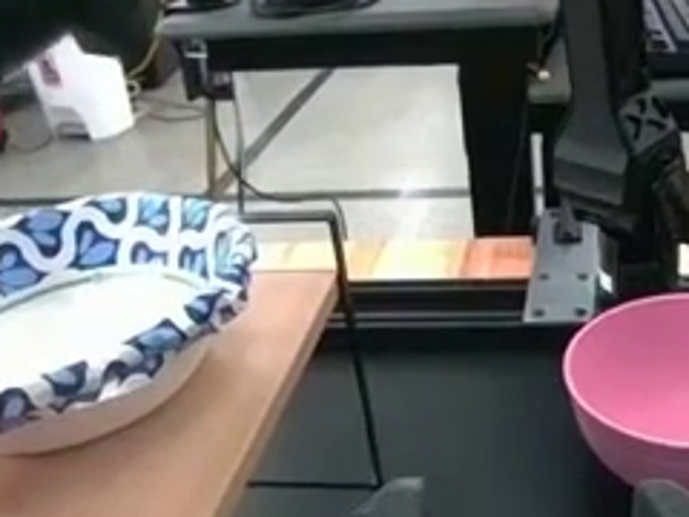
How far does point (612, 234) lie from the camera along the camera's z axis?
0.62 m

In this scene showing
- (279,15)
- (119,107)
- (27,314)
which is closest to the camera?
(27,314)

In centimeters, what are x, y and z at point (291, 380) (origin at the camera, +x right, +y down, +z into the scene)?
(-2.3, 5.6, 42.3)

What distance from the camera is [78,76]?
3.71 meters

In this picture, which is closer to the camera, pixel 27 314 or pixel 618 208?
pixel 27 314

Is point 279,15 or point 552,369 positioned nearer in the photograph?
point 552,369

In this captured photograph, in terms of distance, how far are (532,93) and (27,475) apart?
29.08 inches

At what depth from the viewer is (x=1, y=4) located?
33.3 cm

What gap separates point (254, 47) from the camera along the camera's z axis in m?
1.07

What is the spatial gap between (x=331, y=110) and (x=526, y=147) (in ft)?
8.81

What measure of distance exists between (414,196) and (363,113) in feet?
2.65

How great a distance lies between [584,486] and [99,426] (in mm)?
289

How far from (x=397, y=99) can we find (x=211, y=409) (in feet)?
11.01

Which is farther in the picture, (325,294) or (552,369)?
(552,369)

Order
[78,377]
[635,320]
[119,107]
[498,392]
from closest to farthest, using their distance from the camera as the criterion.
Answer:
[78,377]
[635,320]
[498,392]
[119,107]

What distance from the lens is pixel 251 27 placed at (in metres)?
1.07

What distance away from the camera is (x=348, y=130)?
3.45m

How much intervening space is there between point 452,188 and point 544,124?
6.228 ft

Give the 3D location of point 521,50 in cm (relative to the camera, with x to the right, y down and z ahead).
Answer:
(18.6, -21.4, 97.5)

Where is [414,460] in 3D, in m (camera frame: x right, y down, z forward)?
(0.045, 0.127, 0.571)

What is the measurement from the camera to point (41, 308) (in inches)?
18.70

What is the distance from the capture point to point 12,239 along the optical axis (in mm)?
481

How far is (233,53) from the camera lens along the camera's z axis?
3.560 ft
